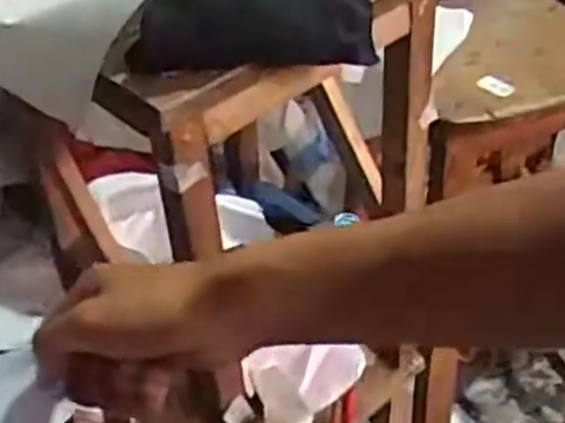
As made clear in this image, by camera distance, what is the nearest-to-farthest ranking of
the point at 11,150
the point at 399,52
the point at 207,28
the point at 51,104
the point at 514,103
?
the point at 207,28 < the point at 51,104 < the point at 399,52 < the point at 514,103 < the point at 11,150

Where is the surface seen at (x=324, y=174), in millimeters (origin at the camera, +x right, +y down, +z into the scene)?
(77, -71, 1548)

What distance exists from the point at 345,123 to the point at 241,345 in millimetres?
431

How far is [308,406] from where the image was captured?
766mm

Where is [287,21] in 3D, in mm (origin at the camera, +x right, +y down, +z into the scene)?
(3, -126, 540)

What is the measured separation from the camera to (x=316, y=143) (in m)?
1.55

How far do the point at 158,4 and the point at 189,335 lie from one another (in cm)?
22.1

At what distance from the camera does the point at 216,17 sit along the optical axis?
1.785 ft

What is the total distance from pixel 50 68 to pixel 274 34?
0.17m

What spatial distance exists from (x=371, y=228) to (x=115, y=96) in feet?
0.67

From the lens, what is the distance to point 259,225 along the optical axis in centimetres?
94.1

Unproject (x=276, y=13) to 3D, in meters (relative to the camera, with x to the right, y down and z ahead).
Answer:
(-0.004, -0.130, 0.536)

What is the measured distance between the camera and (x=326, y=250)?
442 mm

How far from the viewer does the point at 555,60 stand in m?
0.98

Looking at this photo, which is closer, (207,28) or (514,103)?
(207,28)

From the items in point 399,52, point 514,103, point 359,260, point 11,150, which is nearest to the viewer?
point 359,260

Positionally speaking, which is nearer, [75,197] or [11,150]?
[75,197]

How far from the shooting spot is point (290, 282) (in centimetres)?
44.7

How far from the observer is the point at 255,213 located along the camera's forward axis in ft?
3.10

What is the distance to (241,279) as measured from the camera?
44.3 centimetres

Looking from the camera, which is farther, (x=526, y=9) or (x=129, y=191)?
(x=526, y=9)

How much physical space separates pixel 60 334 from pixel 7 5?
0.899 ft

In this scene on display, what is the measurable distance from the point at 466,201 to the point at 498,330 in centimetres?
7.2
